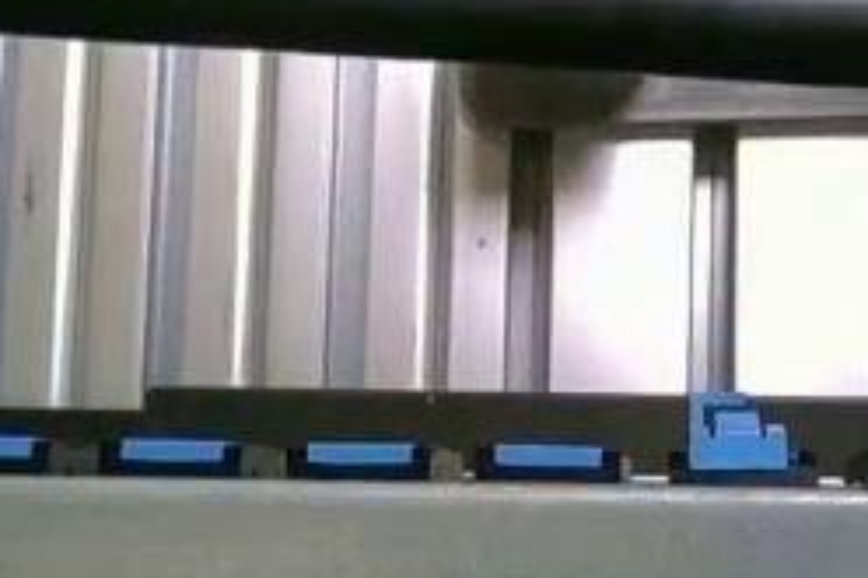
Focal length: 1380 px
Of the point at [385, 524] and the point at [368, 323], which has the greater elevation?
The point at [385, 524]

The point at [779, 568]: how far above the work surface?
17.1 cm

